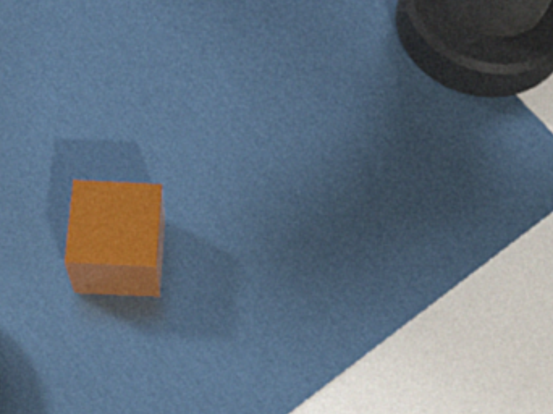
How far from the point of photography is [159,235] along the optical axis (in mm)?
550

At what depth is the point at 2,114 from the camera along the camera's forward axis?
2.038 ft

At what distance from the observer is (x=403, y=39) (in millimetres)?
650

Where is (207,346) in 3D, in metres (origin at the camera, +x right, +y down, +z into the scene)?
(-0.037, 0.075, 0.571)

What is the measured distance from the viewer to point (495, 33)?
620 millimetres

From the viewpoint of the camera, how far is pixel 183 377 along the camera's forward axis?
564 mm

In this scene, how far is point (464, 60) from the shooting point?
2.025 feet

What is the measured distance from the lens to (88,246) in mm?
541

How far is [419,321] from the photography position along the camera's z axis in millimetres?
587

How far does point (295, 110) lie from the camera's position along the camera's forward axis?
0.635 m
